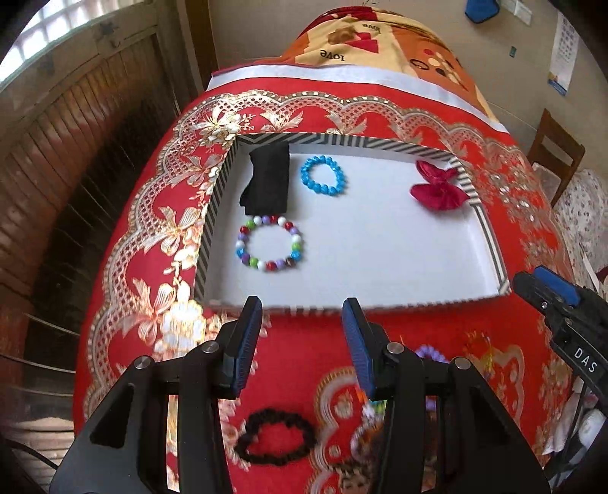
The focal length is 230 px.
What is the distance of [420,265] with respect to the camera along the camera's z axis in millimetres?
234

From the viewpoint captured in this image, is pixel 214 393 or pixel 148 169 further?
pixel 148 169

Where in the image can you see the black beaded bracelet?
[276, 437]

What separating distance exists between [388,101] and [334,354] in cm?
40.7

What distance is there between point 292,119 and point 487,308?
0.391 meters

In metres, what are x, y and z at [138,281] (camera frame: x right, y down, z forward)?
(-0.186, 0.036, 0.221)

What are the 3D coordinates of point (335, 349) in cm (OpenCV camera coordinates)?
(3.1, 9.0, 19.6)

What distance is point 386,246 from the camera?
244mm

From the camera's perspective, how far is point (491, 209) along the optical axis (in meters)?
0.282

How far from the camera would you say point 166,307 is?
209 millimetres

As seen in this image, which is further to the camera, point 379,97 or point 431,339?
point 379,97

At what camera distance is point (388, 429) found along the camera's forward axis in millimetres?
46

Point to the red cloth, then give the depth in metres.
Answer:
(304, 365), 0.189 metres

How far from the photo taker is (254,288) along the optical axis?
21.9cm

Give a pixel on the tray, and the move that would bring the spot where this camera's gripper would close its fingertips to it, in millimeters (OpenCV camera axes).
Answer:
(490,243), offset (233, -42, 90)

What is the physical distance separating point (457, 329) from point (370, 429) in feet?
0.448

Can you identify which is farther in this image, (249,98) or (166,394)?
(249,98)

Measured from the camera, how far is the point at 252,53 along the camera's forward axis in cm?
54.5

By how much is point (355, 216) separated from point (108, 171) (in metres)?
0.462

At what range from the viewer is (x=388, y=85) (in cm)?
34.2
